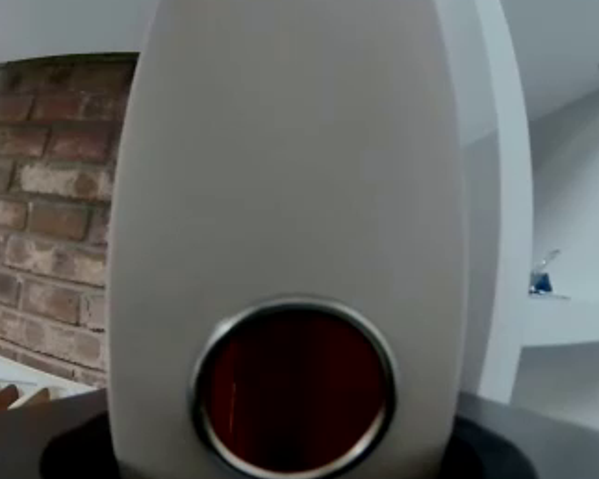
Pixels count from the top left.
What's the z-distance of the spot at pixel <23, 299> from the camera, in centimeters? 30
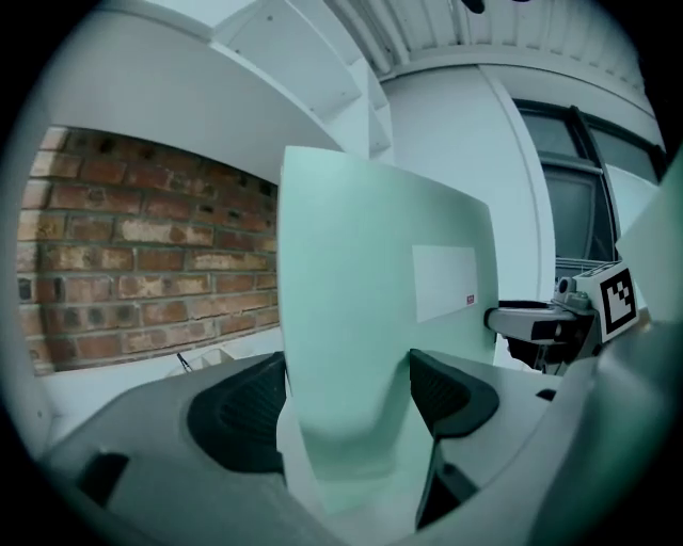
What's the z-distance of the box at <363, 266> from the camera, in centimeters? 8
